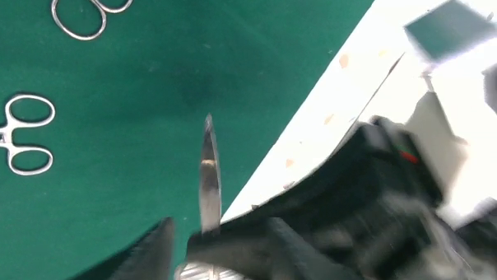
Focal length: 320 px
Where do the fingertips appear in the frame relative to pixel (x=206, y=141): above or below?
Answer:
below
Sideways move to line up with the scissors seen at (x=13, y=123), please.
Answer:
0.128 meters left
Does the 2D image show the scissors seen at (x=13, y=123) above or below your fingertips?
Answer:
above
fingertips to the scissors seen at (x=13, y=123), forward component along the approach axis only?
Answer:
0.068 meters
